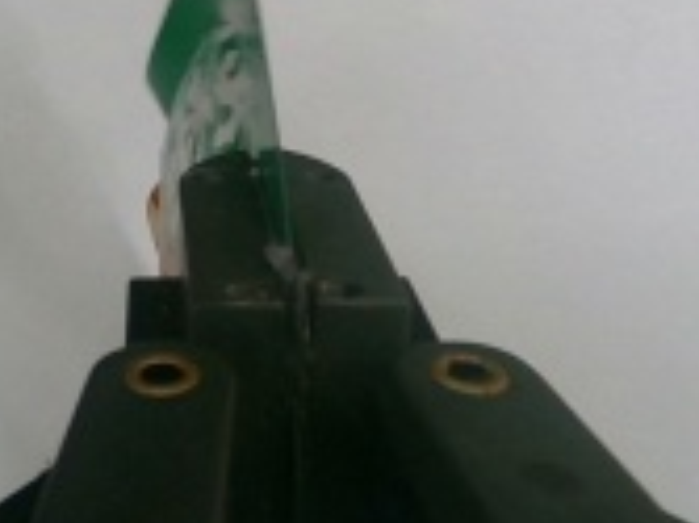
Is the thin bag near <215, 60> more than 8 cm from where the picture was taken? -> yes
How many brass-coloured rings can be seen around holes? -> Two rings
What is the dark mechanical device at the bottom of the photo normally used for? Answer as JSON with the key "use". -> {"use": "gripping and holding objects"}
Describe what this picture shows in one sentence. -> A black robotic gripper holds a piece of green and clear plastic, possibly a bag, in front of a plain pale background.
